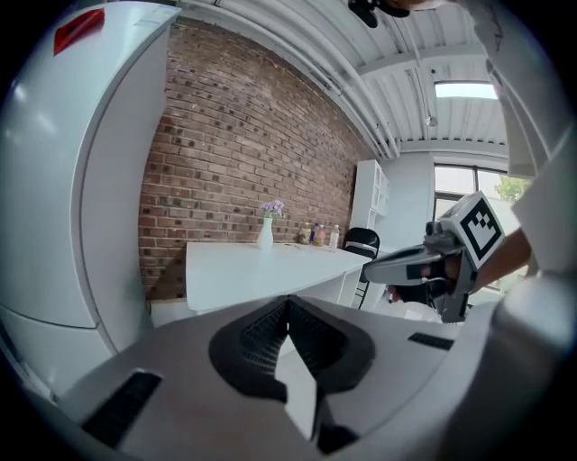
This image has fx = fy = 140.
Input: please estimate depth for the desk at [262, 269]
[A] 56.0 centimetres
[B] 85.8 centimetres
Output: A
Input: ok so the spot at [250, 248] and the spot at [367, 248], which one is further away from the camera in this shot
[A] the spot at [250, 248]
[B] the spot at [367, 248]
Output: B
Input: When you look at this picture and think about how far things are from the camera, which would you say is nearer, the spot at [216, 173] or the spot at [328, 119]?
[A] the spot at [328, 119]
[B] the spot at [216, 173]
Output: B
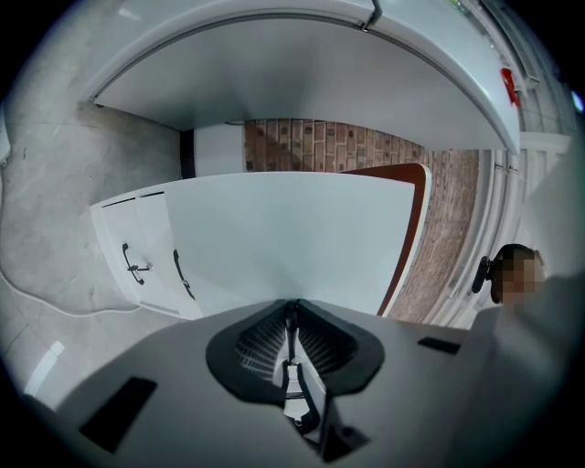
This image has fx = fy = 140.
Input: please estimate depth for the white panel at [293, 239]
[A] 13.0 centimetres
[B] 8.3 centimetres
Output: B
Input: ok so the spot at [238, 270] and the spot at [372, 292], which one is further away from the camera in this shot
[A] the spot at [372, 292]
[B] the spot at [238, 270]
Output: A
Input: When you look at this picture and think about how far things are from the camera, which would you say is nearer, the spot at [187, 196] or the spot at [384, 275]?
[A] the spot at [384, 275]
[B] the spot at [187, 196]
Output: B
